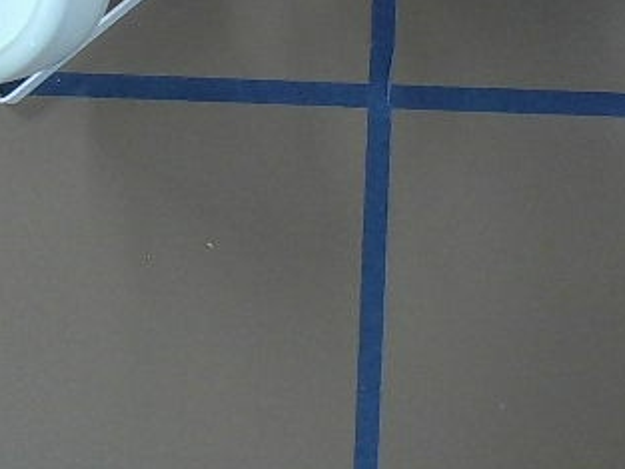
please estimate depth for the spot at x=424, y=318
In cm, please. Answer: Somewhere near 38.5 cm.
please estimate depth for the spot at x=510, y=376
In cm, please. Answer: Somewhere near 38.9 cm.
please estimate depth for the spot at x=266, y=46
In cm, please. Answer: Somewhere near 37.0 cm.
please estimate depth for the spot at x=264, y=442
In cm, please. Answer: Somewhere near 38.6 cm.
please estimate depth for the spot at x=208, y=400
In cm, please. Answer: Somewhere near 38.3 cm.
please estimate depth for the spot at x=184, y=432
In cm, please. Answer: Somewhere near 38.4 cm.
